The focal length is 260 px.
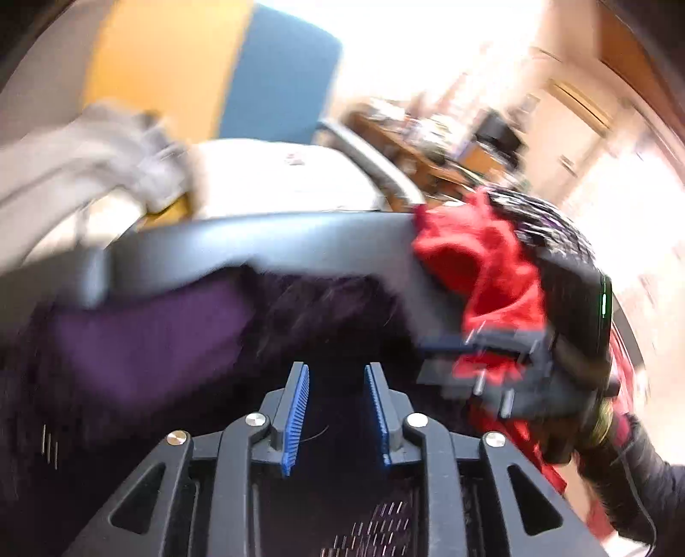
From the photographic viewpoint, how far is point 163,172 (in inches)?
16.20

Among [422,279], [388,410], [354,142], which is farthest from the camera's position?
[354,142]

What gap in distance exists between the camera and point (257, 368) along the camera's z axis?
0.575 ft

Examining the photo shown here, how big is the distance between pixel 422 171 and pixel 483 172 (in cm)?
114.6

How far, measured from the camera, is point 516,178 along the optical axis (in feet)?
6.079

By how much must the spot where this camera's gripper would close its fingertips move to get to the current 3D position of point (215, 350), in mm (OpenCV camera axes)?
(-82, 1, 37)

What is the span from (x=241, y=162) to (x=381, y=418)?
1.872 ft

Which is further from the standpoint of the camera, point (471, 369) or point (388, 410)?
point (471, 369)

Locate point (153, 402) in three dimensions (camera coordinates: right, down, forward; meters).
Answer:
(-0.114, 0.065, 0.129)

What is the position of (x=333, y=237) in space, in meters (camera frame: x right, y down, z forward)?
(-0.003, -0.078, 0.334)

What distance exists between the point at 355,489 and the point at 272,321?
14.1 centimetres

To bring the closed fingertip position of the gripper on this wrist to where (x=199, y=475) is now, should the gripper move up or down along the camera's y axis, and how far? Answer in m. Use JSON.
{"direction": "down", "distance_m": 0.020}

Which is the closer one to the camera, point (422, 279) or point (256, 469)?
point (256, 469)

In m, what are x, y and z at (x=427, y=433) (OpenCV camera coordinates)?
(0.029, 0.042, 0.072)

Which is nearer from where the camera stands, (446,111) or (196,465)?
(196,465)

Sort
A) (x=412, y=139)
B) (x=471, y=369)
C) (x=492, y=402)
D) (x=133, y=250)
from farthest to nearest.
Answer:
(x=412, y=139), (x=471, y=369), (x=133, y=250), (x=492, y=402)

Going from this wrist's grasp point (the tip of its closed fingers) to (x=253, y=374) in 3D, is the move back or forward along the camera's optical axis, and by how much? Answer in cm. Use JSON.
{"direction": "forward", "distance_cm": 4.1}

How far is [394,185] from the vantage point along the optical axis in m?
0.657

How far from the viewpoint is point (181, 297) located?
0.590 ft

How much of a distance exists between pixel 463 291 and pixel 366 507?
0.303m

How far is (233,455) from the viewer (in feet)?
0.206

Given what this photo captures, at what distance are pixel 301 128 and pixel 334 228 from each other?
1.948ft

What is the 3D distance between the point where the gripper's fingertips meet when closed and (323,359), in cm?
7.5

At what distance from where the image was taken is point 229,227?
26.2cm

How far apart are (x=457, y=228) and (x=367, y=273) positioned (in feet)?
0.576

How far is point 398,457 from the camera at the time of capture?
0.068 metres

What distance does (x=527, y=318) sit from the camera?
0.248 meters
